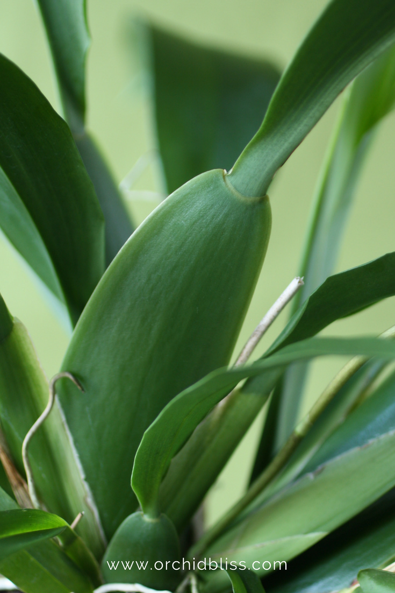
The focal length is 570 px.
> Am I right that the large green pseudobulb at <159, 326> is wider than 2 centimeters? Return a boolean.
true
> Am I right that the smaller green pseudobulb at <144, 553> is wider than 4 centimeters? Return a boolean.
false
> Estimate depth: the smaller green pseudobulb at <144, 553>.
14 centimeters
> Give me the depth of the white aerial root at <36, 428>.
14 centimeters
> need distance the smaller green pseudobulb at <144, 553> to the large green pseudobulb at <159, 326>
6 centimeters
